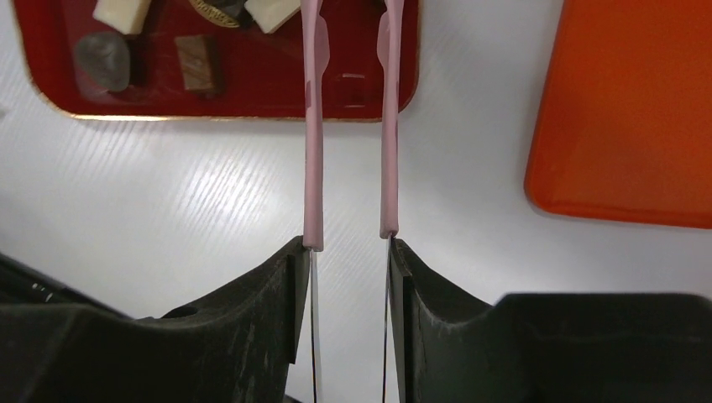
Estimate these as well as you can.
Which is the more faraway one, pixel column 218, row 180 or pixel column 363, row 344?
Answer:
Pixel column 363, row 344
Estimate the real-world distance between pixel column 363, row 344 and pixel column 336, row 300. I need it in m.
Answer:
0.048 m
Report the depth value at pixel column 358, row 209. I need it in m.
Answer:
0.273 m
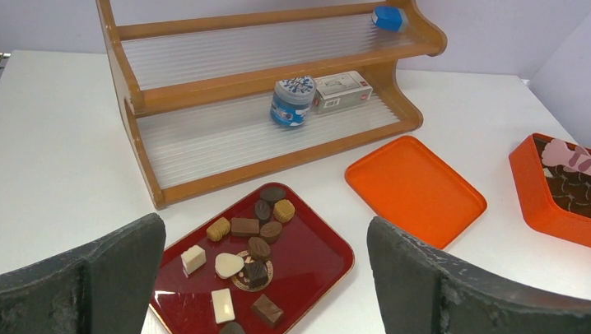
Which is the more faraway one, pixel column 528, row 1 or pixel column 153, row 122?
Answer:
Pixel column 528, row 1
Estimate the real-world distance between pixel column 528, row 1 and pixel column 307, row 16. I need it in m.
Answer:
0.503 m
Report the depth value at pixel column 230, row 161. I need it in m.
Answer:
0.542 m
